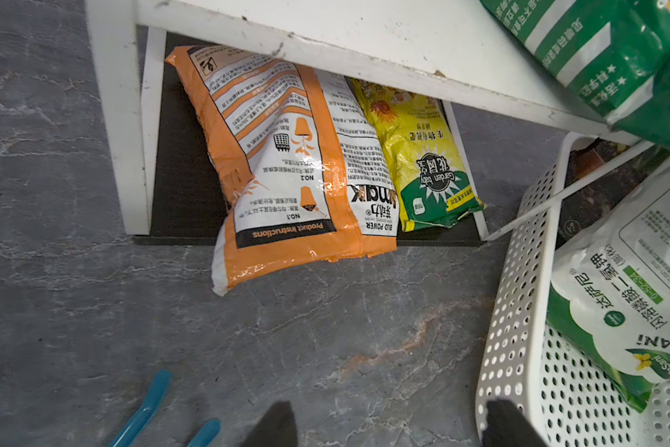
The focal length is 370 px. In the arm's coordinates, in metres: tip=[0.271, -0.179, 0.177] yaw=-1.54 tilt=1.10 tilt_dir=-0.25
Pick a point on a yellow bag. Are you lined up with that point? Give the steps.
Yellow bag: pixel (419, 159)
Spot straight below the gripper: (254, 443)
Gap right in the picture ≈ 0.096 m
Gap up in the picture ≈ 0.204 m
Picture right, in the arm's axes = (cos(yaw), sin(yaw)) = (cos(-1.54), sin(-1.54)) = (0.031, -1.000)
Picture up, in the arm's axes = (-sin(yaw), cos(yaw)) = (1.000, 0.031)
Move = gap right × picture right + gap up × picture up = 0.096 × (0.031, -1.000) + 0.204 × (1.000, 0.031) = (0.207, -0.090) m
Goal = tip + move = (0.271, -0.179) + (0.207, -0.090) = (0.478, -0.269) m
Distance to move = √(0.207² + (-0.090)²) = 0.226 m
Lined up (within 0.02 m)? 0.226 ≥ 0.02, so no
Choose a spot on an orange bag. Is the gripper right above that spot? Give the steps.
Orange bag: pixel (289, 171)
Spot straight below the gripper: (254, 443)
Gap right in the picture ≈ -0.020 m (measured in the arm's xy plane; from this camera angle, the point appears right of the landing spot)
Gap up in the picture ≈ 0.127 m
Picture right, in the arm's axes = (cos(yaw), sin(yaw)) = (cos(-1.54), sin(-1.54)) = (0.031, -1.000)
Picture up, in the arm's axes = (-sin(yaw), cos(yaw)) = (1.000, 0.031)
Move = gap right × picture right + gap up × picture up = -0.020 × (0.031, -1.000) + 0.127 × (1.000, 0.031) = (0.126, 0.024) m
Goal = tip + move = (0.271, -0.179) + (0.126, 0.024) = (0.397, -0.155) m
Distance to move = √(0.126² + 0.024²) = 0.128 m
Lined up (within 0.02 m)? 0.128 ≥ 0.02, so no
